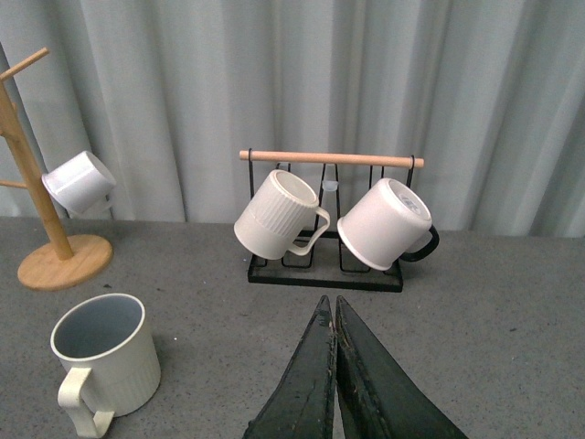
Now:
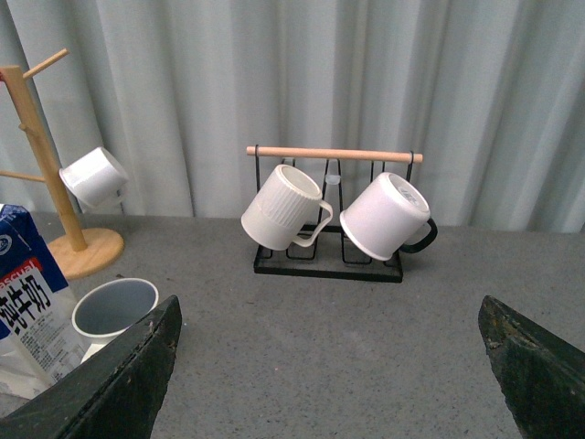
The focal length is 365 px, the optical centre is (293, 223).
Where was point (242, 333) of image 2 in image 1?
[235, 348]
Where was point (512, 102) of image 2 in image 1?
[515, 104]
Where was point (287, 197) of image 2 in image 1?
[282, 204]
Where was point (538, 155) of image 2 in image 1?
[542, 158]
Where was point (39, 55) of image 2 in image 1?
[20, 54]
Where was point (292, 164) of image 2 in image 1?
[288, 168]
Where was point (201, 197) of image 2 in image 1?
[193, 201]
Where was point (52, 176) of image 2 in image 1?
[34, 182]
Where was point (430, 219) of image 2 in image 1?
[432, 228]
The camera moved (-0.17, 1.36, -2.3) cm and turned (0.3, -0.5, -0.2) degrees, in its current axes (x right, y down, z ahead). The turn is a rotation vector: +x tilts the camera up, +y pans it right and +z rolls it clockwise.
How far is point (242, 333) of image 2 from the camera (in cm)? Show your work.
Same point in image 1: (235, 348)
Lens distortion: small
With the camera's turn undone = (235, 348) rotated by (-0.3, 0.5, 0.2) degrees = (238, 350)
Disparity in y = 350 - 333 = 17 px
Pixels from centre = 350 - 223 = 127 px
Depth = (focal length × move down - pixels from centre × move ahead) / disparity = (365 × 1.36 - 127 × (-2.3)) / 17 = (496.4 - (-292.1)) / 17 = 788.5 / 17 = 46.4 cm
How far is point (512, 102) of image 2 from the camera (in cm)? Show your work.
Same point in image 1: (515, 104)
Lens distortion: small
With the camera's turn undone = (515, 104) rotated by (-0.3, 0.5, 0.2) degrees = (519, 106)
Disparity in x = 519 - 512 = 7 px, too small to triangulate
Depth ≈ 60.4 cm
